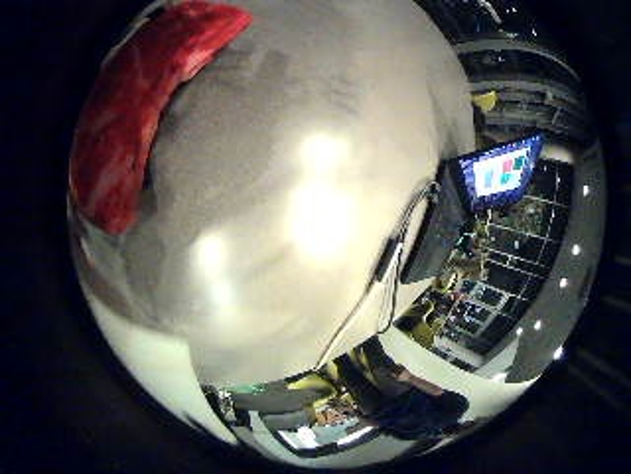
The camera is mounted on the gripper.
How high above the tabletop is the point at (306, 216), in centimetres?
0.0 cm.

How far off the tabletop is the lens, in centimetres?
11.1 cm.

